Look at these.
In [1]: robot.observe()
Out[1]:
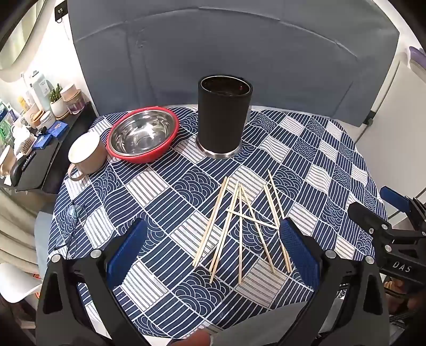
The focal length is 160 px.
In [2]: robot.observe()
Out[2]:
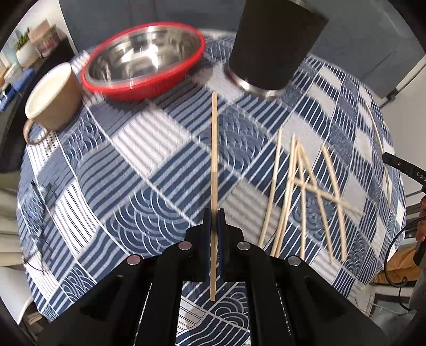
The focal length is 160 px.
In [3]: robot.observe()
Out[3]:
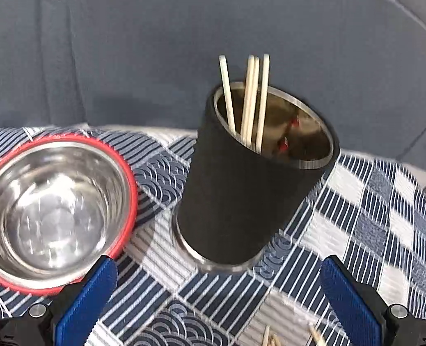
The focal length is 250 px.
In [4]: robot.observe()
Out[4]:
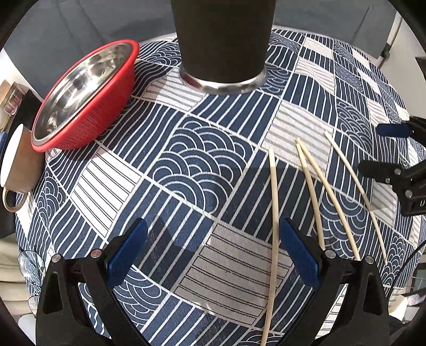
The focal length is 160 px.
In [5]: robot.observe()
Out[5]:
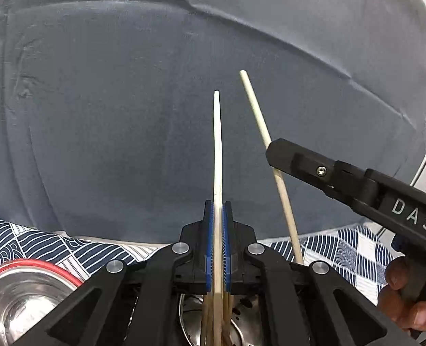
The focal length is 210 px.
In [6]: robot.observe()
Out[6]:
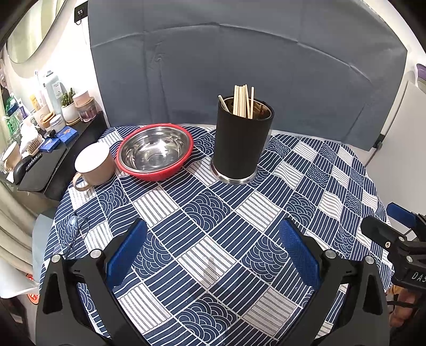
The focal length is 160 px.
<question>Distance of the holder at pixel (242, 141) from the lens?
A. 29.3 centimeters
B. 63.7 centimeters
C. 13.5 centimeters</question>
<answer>A. 29.3 centimeters</answer>
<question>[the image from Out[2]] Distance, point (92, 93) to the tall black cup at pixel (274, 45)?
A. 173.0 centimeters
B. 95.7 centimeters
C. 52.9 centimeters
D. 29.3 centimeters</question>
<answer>D. 29.3 centimeters</answer>
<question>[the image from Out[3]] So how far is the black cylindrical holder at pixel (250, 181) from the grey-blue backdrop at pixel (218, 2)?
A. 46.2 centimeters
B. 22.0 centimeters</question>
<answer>B. 22.0 centimeters</answer>
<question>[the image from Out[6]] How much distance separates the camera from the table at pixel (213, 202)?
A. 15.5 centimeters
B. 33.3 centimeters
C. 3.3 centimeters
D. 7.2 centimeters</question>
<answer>B. 33.3 centimeters</answer>
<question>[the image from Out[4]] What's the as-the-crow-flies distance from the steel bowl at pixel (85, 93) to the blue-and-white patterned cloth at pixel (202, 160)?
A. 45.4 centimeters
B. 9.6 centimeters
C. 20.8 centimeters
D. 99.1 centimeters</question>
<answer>C. 20.8 centimeters</answer>
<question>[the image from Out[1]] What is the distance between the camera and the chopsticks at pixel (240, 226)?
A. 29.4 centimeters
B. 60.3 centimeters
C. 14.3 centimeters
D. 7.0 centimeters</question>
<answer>A. 29.4 centimeters</answer>
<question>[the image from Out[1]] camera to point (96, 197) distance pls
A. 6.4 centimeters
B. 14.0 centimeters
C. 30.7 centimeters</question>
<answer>C. 30.7 centimeters</answer>
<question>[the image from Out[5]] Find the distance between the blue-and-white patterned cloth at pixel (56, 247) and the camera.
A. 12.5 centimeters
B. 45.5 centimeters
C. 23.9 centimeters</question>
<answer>C. 23.9 centimeters</answer>
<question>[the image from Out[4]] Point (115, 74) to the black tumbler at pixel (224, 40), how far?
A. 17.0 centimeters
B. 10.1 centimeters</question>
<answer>B. 10.1 centimeters</answer>
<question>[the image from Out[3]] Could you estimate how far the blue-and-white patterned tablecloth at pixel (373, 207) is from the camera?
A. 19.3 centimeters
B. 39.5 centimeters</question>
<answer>B. 39.5 centimeters</answer>
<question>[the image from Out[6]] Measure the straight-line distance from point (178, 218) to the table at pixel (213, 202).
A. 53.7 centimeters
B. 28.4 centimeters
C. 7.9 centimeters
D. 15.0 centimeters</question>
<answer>C. 7.9 centimeters</answer>
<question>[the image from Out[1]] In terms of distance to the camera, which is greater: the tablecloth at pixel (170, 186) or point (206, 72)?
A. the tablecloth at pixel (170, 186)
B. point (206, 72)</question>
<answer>B. point (206, 72)</answer>
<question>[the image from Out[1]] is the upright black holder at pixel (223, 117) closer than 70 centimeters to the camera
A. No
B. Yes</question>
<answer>B. Yes</answer>
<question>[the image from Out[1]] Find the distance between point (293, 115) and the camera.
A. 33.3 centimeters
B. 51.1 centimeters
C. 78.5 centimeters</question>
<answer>B. 51.1 centimeters</answer>
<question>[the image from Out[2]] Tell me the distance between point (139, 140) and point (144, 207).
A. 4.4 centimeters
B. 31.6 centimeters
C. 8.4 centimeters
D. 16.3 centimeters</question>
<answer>C. 8.4 centimeters</answer>
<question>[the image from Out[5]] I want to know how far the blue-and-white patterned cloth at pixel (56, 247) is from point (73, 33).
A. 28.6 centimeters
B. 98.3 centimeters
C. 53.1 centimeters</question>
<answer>A. 28.6 centimeters</answer>
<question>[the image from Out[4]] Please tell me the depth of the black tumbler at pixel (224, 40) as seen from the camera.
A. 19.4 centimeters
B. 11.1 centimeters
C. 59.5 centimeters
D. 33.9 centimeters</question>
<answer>B. 11.1 centimeters</answer>
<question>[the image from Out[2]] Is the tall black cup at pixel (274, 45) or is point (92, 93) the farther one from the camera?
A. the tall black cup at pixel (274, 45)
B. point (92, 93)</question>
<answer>B. point (92, 93)</answer>
